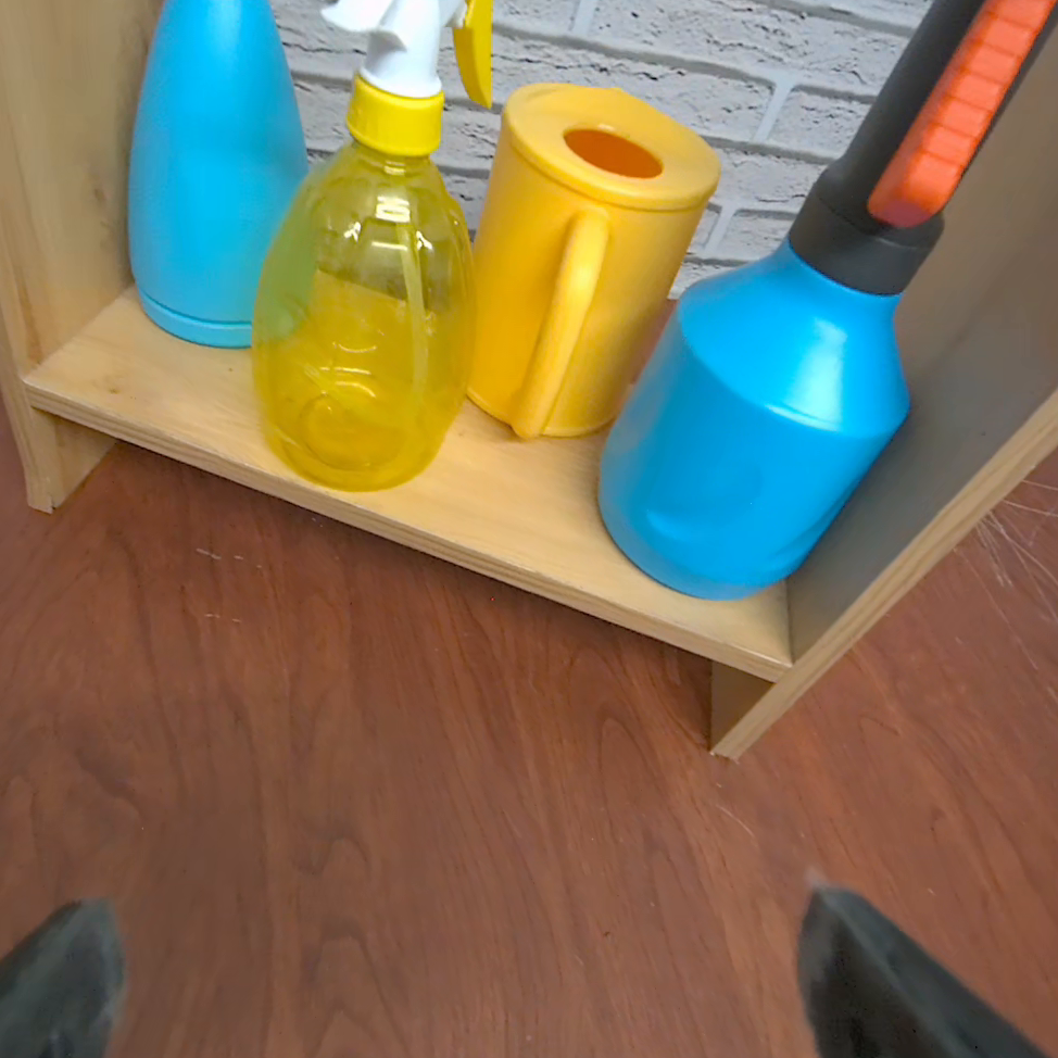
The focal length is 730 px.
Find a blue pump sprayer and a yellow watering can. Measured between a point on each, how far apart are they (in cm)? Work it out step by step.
Blue pump sprayer: at (217, 159), depth ≈ 29.3 cm
Yellow watering can: at (602, 177), depth ≈ 27.4 cm
Difference in the image plane ≈ 15.1 cm
Depth difference = 29.3 - 27.4 = 1.9 cm
Straight-line distance = √(difference in the image plane² + depth difference²) = √(15.1² + 1.9²) = 15.2 cm
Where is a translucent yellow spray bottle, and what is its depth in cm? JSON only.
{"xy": [363, 327], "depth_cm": 25.8}
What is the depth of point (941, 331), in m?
0.266
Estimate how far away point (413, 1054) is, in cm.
25.3
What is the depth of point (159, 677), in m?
0.317
